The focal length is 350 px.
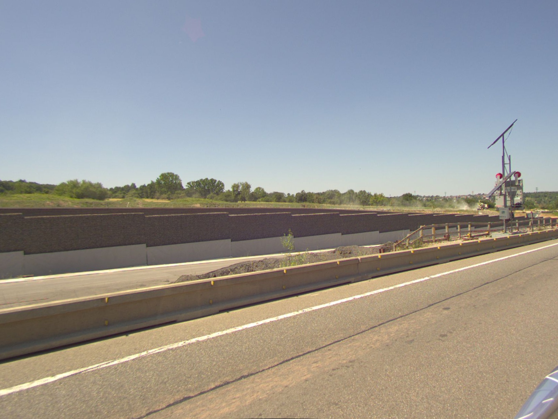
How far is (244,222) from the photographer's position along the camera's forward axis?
141ft

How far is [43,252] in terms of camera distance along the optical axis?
2991 centimetres

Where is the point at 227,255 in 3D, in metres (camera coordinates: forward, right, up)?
(41.07, -6.09, -5.20)

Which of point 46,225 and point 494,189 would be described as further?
point 46,225

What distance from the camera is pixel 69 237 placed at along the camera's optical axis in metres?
31.2

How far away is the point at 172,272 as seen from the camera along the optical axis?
87.5 feet

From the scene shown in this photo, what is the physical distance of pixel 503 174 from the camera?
64.7ft

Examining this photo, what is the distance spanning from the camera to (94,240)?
32.5 meters

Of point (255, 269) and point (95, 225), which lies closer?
point (255, 269)

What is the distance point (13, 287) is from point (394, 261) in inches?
941

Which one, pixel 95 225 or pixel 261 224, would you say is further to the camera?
pixel 261 224

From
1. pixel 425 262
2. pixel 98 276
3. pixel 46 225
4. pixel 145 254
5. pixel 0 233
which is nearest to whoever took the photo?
pixel 425 262

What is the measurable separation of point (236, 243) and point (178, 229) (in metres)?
7.42

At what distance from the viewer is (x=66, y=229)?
31099mm

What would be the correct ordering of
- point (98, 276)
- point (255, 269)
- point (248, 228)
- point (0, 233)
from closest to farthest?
point (255, 269) < point (98, 276) < point (0, 233) < point (248, 228)

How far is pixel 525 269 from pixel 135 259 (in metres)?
33.1

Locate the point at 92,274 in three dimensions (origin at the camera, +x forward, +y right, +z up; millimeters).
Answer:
(26644, -14361, -4850)

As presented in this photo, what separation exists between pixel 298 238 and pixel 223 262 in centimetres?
1675

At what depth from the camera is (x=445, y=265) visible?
957cm

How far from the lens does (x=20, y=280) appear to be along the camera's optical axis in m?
24.7

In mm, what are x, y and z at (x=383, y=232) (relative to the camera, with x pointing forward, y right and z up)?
(60961, 18408, -3890)

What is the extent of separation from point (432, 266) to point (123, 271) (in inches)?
1000

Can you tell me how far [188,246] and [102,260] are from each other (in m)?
8.66
